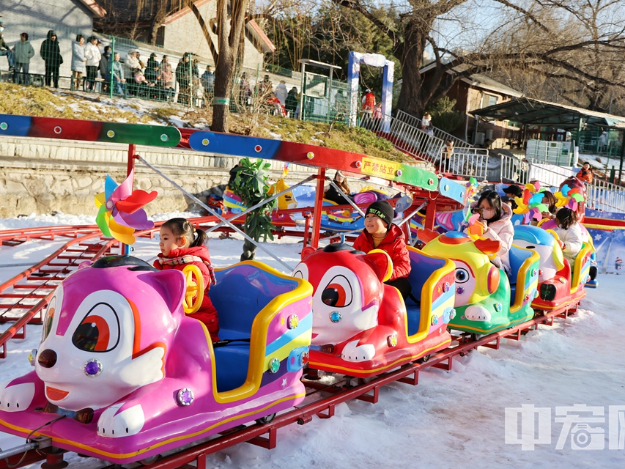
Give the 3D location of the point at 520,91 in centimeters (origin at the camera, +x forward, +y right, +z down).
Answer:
(3225, 1058, -728)

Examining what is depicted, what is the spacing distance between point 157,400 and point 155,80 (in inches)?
615

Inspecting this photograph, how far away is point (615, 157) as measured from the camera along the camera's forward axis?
29.4 m

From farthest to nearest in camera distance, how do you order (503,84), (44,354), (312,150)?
(503,84) → (312,150) → (44,354)

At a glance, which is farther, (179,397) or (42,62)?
(42,62)

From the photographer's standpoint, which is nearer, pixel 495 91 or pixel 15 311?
pixel 15 311

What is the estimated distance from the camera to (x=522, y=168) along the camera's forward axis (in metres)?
21.8

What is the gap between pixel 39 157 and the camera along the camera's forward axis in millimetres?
11649

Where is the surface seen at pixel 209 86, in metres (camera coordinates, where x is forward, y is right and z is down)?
(18.72, -3.02, -4.32)

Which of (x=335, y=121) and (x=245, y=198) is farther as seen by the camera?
(x=335, y=121)

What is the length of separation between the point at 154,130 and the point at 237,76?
14.2m

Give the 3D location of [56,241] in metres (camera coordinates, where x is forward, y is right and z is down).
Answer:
(9.69, -3.87, 0.11)

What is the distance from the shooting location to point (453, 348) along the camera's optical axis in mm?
6070

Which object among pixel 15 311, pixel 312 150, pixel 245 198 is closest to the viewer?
pixel 312 150

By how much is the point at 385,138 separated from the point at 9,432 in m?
20.3

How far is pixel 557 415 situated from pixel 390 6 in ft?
71.3

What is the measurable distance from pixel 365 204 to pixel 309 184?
352 centimetres

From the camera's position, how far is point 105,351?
3.05 m

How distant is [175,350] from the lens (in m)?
3.44

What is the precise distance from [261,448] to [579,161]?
25444 mm

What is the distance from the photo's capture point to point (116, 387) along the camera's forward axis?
313 cm

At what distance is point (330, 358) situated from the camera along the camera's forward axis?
473 centimetres

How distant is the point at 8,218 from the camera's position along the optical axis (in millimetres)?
10634
